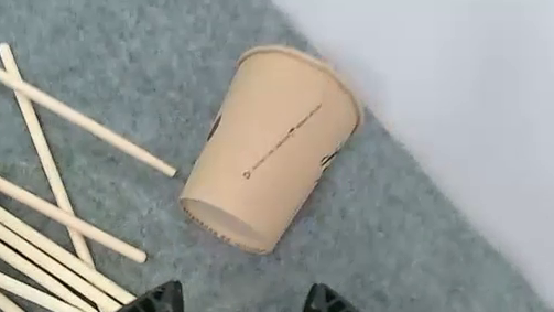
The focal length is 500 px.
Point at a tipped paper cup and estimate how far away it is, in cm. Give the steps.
Location: (272, 158)
Opposite edges: (206, 227), (320, 60)
Size in pixels = √((320 - 206)² + (227 - 60)²) = 202 px
Real size ≈ 10.3 cm
Depth = focal length × real size / size in pixels = 500 × 10.3 / 202 = 25.5 cm
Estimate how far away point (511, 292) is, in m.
0.348
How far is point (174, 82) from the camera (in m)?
0.288
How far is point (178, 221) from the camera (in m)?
0.268
